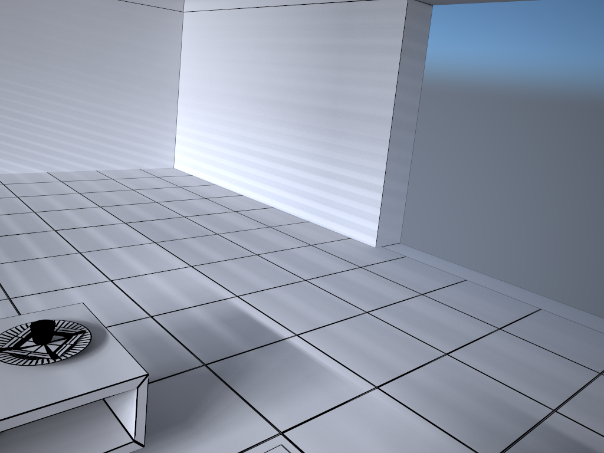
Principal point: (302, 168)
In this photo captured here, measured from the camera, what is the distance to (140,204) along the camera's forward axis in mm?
5437

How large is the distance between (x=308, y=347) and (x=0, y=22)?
17.3 ft

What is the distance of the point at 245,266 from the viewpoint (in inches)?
156

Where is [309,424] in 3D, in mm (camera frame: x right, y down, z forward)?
(31, 1088, 2207)

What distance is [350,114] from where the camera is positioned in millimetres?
4960

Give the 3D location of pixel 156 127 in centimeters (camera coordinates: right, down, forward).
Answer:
(-206, -58, 733)

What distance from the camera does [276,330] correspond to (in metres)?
3.01

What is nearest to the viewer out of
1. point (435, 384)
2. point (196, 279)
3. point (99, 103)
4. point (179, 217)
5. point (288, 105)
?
point (435, 384)

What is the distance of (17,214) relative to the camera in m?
4.66

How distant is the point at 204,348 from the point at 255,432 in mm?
693

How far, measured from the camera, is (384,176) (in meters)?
4.67

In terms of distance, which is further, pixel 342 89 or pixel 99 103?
pixel 99 103

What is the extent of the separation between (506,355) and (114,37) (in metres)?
5.87

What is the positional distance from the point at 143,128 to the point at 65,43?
1462mm

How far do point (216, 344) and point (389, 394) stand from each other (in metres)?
0.94

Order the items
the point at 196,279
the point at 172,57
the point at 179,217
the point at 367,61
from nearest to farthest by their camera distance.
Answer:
1. the point at 196,279
2. the point at 367,61
3. the point at 179,217
4. the point at 172,57

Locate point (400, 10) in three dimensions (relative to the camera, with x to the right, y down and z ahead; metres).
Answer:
(0.85, -1.36, 4.48)

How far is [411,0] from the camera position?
4454 mm

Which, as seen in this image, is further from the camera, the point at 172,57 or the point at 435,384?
the point at 172,57

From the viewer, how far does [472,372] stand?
9.08 feet

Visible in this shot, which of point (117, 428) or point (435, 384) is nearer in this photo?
point (117, 428)

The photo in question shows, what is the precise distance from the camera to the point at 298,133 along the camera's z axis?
5.53 meters

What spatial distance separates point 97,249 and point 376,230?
239 cm
